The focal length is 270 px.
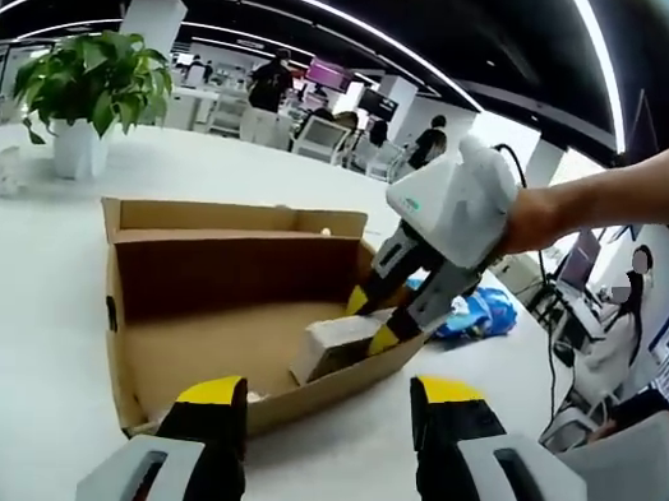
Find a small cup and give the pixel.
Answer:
(9, 168)

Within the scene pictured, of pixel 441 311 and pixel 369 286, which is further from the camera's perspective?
pixel 369 286

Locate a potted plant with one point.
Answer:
[92, 86]

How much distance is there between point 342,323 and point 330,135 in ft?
8.926

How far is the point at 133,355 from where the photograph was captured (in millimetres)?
176

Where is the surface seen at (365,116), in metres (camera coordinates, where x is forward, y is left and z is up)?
(3.693, -0.472, 2.025)

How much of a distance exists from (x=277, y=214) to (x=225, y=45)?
21.664 ft

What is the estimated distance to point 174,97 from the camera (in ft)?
7.173

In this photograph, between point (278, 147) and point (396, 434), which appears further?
point (278, 147)

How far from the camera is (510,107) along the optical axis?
13.005 feet

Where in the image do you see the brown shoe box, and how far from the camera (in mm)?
(167, 367), 186 mm

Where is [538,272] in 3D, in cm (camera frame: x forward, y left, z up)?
(169.6, -162.8, -15.4)

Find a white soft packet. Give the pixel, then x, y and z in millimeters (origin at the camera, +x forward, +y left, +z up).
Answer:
[333,341], at (210, 0, -73)

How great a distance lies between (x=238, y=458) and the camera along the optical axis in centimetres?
6.7

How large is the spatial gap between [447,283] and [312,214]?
290 millimetres

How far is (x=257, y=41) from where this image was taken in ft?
15.174

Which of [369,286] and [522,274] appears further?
[522,274]

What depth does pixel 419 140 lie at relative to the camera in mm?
3277

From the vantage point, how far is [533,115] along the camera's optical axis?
11.530 ft

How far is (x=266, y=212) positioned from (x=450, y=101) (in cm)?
671.2

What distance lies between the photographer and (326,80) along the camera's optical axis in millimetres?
2901
